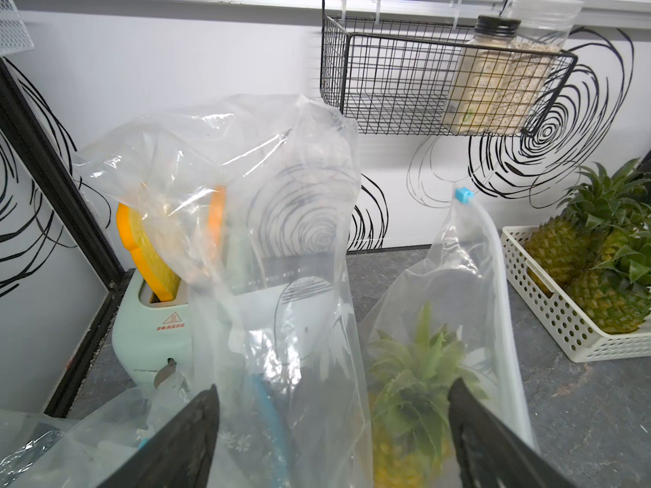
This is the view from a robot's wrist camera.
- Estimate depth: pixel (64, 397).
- approximately 41.4 cm
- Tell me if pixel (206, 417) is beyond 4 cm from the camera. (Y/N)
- Y
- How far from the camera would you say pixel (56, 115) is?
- approximately 40.5 cm
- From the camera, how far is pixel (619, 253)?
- approximately 36.4 cm
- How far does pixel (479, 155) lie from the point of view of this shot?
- approximately 56.1 cm
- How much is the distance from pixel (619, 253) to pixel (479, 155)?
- approximately 28.2 cm
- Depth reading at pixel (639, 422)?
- approximately 37.0 cm
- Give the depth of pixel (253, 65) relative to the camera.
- approximately 40.1 cm
